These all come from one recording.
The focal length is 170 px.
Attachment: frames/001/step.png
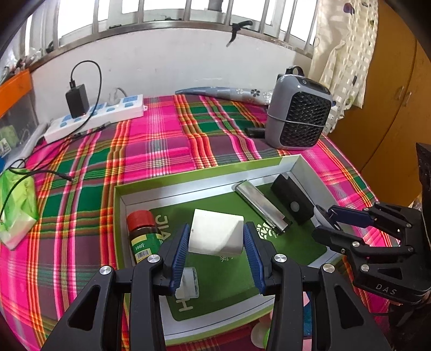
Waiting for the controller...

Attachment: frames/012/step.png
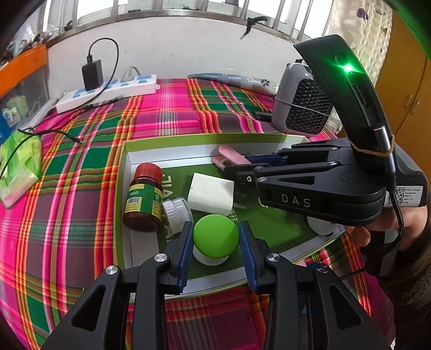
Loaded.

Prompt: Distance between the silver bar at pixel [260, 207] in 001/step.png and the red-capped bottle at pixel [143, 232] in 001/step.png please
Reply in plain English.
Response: About 0.123 m.

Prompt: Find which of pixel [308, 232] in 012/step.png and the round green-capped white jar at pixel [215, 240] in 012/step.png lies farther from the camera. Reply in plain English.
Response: Looks like pixel [308, 232] in 012/step.png.

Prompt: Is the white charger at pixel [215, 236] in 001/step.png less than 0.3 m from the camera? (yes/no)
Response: yes

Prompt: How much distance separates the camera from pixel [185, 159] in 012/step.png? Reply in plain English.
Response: 0.189 m or so.

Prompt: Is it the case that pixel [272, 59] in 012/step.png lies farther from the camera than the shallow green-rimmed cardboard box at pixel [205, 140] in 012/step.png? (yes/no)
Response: yes

